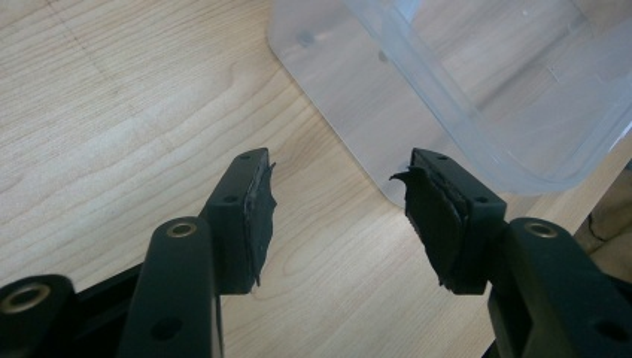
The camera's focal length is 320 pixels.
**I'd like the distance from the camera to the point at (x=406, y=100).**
About 24.6 cm.

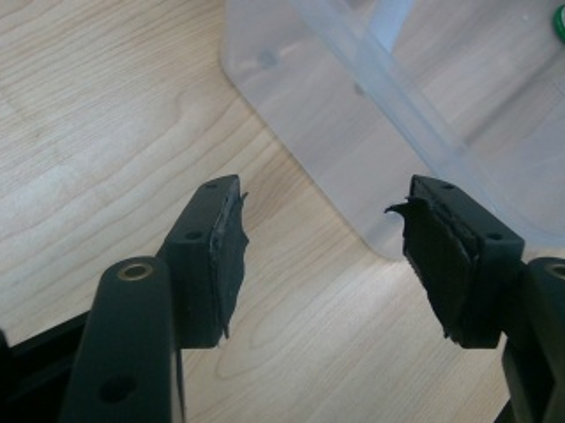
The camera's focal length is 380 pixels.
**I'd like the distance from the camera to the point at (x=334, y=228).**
About 21.9 cm.

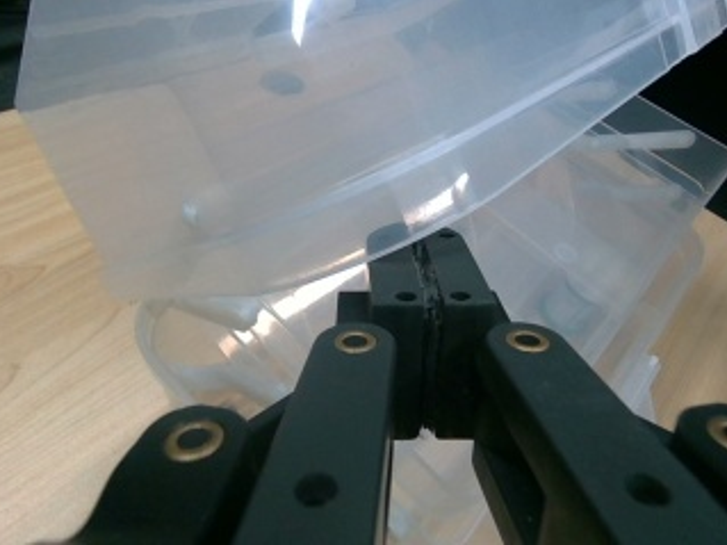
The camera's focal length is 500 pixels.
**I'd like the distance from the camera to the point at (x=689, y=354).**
About 39.6 cm.

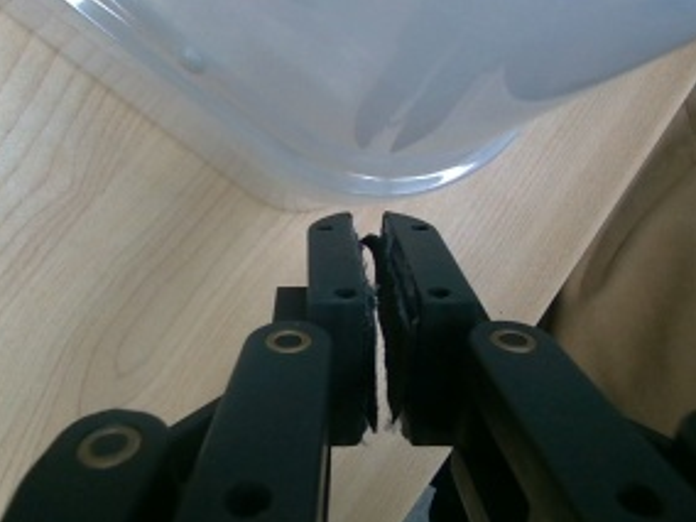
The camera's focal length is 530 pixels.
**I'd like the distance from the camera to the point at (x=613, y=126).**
About 23.9 cm.

